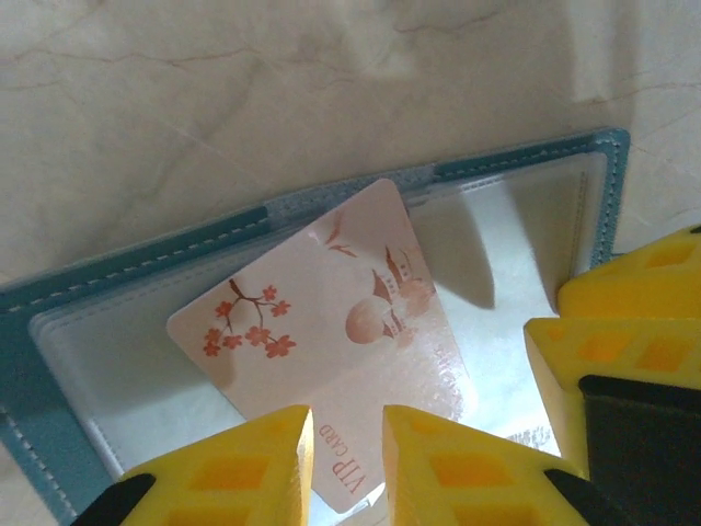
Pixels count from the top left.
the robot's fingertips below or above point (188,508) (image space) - Above.
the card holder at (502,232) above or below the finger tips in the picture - Above.
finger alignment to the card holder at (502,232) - 1.6 inches right, 1.2 inches up.
